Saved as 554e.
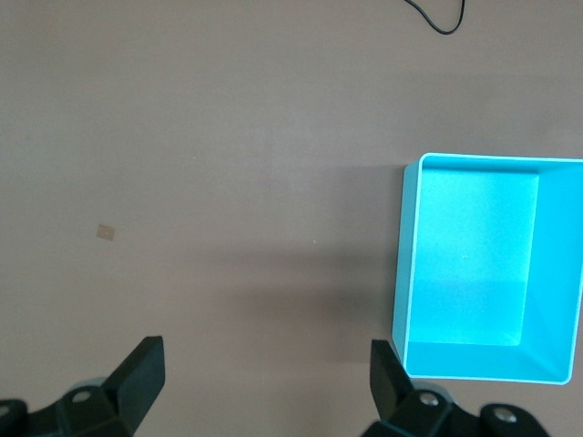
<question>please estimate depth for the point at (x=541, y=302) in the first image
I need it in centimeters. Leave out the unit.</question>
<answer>56</answer>
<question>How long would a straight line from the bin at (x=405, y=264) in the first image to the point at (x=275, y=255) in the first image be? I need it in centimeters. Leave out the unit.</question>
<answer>21</answer>
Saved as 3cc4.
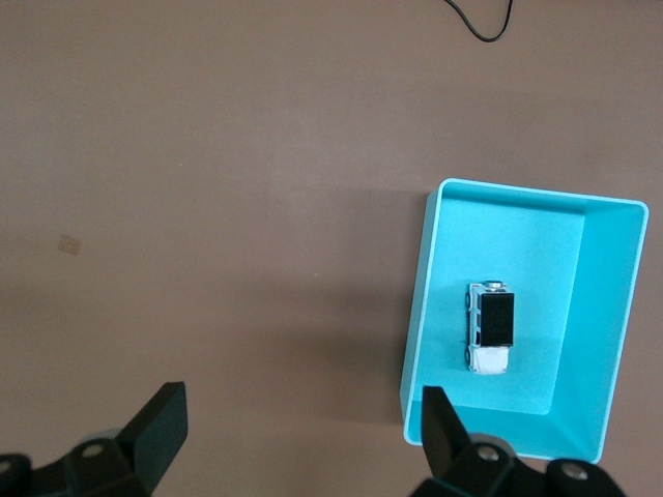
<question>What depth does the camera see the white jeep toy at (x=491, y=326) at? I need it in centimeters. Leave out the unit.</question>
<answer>51</answer>
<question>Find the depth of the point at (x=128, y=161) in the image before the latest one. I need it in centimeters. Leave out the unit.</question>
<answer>58</answer>
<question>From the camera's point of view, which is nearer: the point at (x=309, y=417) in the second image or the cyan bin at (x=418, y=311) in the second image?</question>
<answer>cyan bin at (x=418, y=311) in the second image</answer>
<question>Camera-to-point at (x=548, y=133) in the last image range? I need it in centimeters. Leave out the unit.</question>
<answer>54</answer>
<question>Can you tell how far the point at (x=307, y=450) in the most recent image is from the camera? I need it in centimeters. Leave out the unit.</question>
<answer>59</answer>
